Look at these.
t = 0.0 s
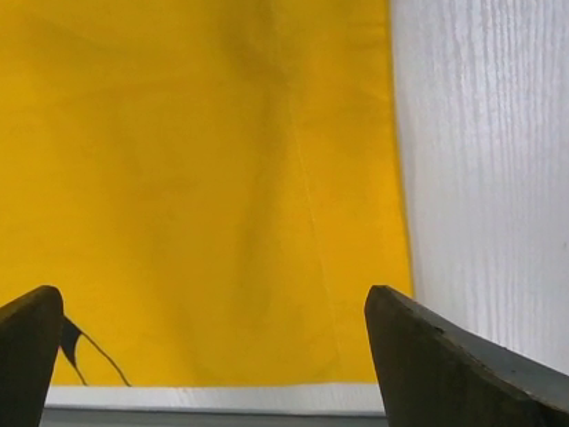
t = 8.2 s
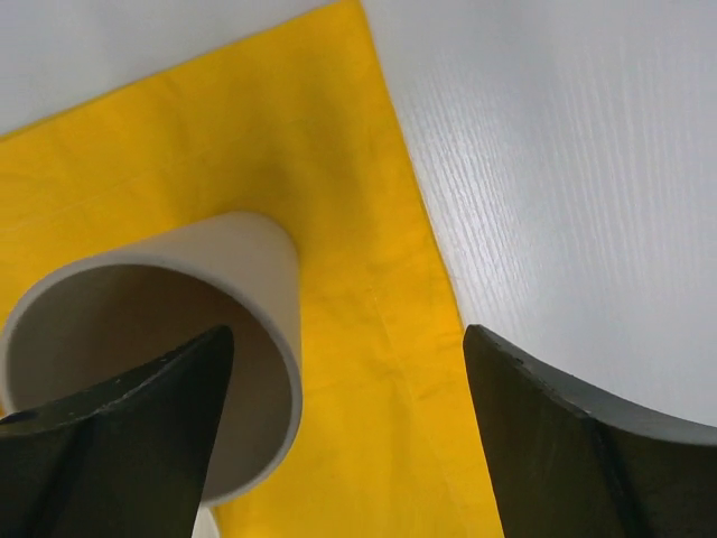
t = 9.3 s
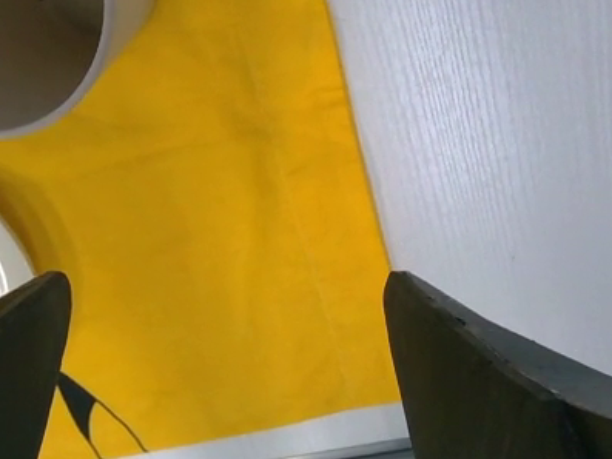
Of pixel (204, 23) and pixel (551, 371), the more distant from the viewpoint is pixel (204, 23).
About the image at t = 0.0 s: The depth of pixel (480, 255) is 0.260 metres.
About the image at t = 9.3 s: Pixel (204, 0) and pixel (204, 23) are 0.011 metres apart.
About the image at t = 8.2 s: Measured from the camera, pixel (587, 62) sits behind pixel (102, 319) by 0.060 metres.
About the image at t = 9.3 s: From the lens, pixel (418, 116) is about 0.311 metres away.
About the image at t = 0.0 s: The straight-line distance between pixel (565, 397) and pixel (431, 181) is 0.171 metres.
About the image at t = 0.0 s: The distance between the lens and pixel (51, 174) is 0.265 metres.
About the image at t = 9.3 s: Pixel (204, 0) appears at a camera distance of 0.282 metres.
